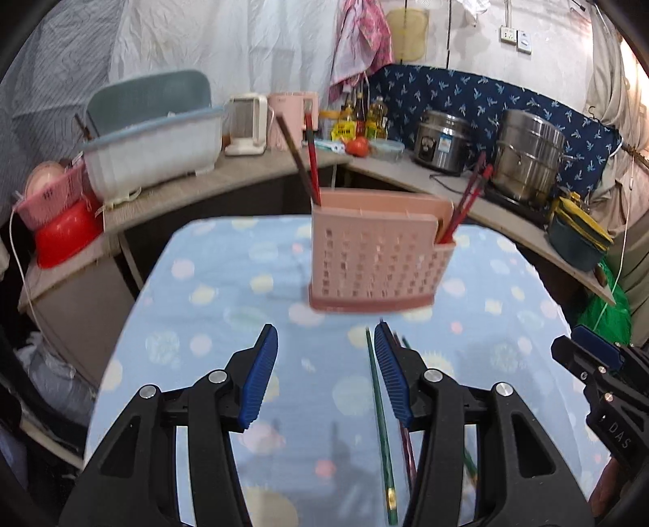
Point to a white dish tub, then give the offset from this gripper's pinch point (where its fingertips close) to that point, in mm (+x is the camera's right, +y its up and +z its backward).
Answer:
[154, 149], offset (-407, 307, -320)

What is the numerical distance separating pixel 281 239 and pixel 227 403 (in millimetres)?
385

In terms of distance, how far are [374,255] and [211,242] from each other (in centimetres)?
30.2

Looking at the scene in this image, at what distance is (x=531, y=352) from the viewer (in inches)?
10.37

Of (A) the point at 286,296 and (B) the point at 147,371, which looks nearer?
(B) the point at 147,371

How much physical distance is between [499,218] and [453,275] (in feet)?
1.354

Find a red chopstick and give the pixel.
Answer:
[312, 161]

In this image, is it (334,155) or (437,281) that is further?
(334,155)

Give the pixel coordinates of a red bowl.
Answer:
[61, 226]

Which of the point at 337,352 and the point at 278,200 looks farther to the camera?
the point at 278,200

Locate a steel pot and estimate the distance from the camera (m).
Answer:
(527, 157), 0.570 m

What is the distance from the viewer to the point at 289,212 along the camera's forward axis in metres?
1.165

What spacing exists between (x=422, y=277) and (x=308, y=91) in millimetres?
1124

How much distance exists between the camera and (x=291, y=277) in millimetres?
377

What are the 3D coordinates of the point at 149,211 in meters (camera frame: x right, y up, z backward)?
(-0.374, 0.112, -0.428)

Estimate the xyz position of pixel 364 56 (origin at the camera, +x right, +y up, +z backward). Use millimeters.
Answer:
(217, 1137, -1011)

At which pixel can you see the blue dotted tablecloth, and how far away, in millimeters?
(227, 283), 356 millimeters

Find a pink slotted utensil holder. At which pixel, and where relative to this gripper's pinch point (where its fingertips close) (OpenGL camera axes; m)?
(373, 259), offset (0.057, 0.040, -0.154)

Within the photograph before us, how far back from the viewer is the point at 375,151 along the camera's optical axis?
3.178 ft

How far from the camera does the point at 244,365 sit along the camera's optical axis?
8.6 cm

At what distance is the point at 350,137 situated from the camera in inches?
40.48

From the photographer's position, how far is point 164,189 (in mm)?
517

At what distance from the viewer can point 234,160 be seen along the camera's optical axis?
2.408 ft
